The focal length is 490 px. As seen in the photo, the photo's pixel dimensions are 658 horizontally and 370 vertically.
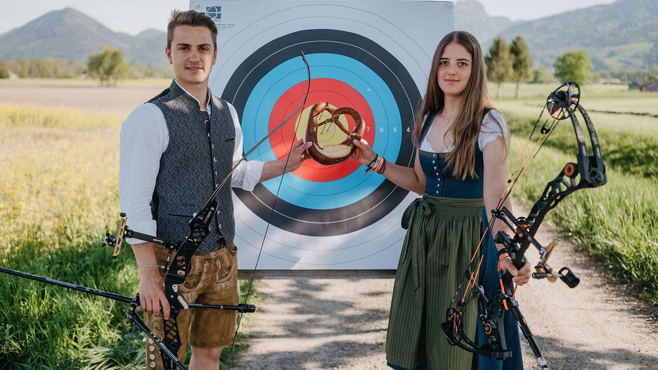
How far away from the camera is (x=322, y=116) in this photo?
2.12 meters

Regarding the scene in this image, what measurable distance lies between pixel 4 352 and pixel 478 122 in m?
2.12

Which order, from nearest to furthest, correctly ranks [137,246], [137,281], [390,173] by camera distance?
1. [137,246]
2. [390,173]
3. [137,281]

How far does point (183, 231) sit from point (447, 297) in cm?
88

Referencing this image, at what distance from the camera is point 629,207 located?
3518 mm

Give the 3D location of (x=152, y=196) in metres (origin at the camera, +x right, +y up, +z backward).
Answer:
(-0.51, -0.03, -1.42)

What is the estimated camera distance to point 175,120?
1.41 metres

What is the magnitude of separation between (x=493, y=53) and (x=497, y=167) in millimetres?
19875

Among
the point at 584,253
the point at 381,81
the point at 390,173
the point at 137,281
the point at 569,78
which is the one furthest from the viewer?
the point at 569,78

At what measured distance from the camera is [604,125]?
14.2ft

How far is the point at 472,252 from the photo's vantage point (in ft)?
5.33

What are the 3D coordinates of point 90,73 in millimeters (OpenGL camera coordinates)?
(-3823, 1786, -7855)

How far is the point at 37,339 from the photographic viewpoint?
2.10m

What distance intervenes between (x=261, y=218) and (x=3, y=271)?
1.15m

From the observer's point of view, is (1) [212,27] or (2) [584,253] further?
(2) [584,253]

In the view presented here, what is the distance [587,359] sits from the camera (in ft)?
7.68

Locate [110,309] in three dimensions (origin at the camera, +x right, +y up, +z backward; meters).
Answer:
(-1.06, -0.60, -2.38)

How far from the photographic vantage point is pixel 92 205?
11.4 ft

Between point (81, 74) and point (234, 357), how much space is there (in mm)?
6452

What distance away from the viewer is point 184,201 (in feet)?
4.76

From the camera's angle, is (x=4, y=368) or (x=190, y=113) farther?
(x=4, y=368)

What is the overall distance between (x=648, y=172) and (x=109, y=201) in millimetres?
4147

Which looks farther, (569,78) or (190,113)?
(569,78)
